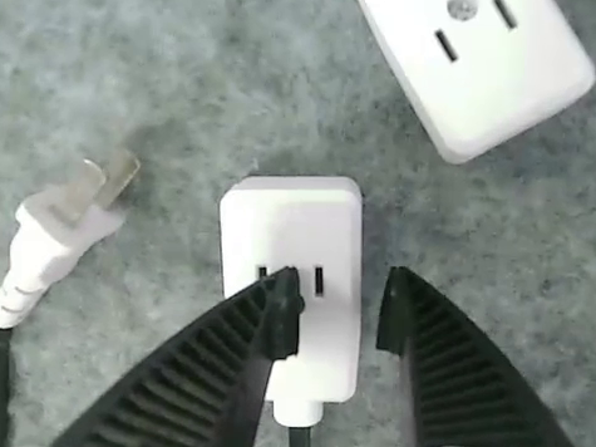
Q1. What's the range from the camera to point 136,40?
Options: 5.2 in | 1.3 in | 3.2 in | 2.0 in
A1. 5.2 in

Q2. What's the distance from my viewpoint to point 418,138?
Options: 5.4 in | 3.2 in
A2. 5.4 in

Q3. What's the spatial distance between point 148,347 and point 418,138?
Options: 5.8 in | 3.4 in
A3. 3.4 in

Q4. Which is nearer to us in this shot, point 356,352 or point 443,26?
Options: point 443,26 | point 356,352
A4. point 443,26

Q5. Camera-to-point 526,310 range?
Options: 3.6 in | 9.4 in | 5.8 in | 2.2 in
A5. 5.8 in

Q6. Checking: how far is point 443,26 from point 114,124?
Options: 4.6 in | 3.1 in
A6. 3.1 in

